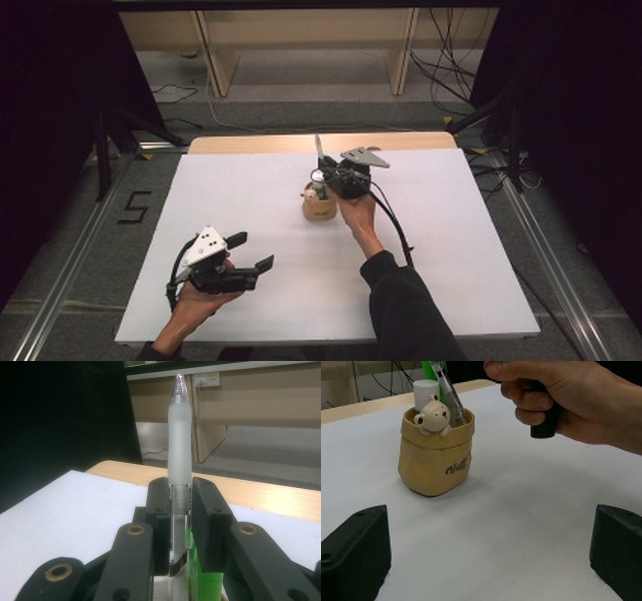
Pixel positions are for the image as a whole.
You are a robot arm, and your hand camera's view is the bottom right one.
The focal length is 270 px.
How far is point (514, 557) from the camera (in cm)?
24.8
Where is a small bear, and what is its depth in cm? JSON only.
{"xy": [434, 416], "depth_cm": 23.4}
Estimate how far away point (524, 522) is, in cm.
28.5
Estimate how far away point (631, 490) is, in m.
0.353
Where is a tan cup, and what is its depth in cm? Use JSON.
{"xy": [435, 455], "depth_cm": 26.6}
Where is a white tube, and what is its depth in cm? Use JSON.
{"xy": [425, 393], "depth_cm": 24.9}
